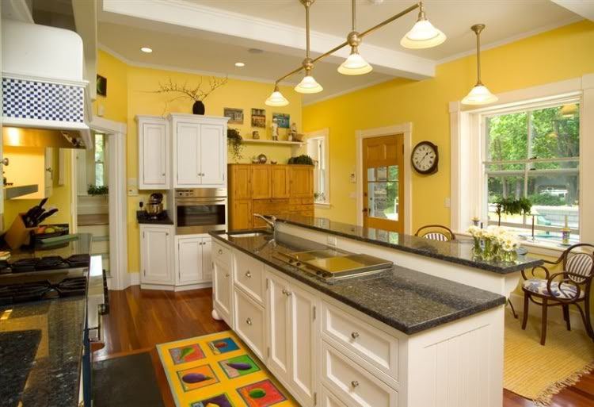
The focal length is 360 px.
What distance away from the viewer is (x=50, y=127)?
138 centimetres

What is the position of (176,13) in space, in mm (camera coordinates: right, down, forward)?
(-1003, -1572, 2980)

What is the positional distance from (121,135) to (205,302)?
235 cm

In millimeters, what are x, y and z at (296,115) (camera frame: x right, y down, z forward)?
(-6, -1425, 5816)

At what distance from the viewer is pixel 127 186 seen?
4676mm

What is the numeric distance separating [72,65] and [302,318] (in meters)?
1.62

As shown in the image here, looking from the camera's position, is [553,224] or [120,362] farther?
[553,224]

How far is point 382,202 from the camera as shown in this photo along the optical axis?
5.52 metres

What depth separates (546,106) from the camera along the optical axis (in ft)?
12.2

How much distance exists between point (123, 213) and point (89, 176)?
360 cm

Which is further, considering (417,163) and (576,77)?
(417,163)

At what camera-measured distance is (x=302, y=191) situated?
5.50 metres

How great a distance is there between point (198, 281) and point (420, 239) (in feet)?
10.6

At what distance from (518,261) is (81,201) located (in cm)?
693

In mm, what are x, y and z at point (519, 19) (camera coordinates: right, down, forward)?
(2103, -1739, 3396)

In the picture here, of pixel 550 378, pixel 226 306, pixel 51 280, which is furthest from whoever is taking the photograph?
pixel 226 306

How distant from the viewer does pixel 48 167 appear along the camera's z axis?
324 cm

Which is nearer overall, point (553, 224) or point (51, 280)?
point (51, 280)

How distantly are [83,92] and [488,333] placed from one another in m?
2.02

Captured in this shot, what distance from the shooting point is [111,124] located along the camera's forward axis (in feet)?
14.2

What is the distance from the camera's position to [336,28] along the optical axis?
3572 mm

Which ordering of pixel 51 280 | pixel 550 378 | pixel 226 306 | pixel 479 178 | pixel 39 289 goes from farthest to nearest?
1. pixel 479 178
2. pixel 226 306
3. pixel 550 378
4. pixel 51 280
5. pixel 39 289

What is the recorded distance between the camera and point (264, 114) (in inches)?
219
